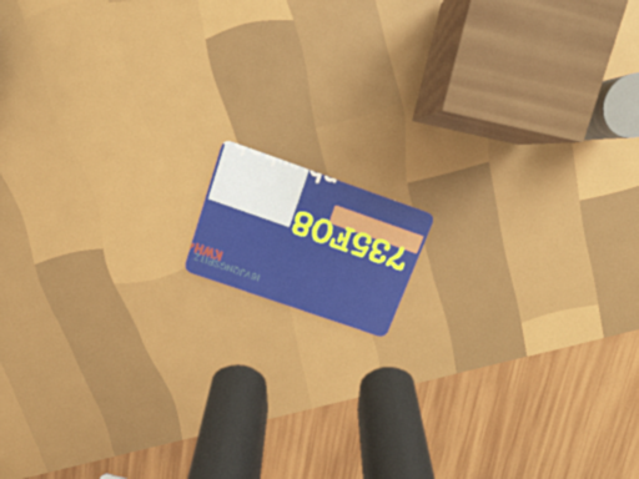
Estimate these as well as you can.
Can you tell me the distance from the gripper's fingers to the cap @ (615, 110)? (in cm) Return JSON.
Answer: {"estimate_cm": 12.8}
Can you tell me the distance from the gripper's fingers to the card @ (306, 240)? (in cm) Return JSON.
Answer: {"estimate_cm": 7.1}
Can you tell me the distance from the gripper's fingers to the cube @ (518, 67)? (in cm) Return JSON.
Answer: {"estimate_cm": 10.4}
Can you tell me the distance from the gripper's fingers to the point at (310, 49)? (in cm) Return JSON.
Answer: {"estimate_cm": 11.8}
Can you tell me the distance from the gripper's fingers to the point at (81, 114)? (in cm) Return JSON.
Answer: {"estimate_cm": 13.2}
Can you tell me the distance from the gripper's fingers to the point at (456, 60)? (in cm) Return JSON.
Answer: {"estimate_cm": 9.7}
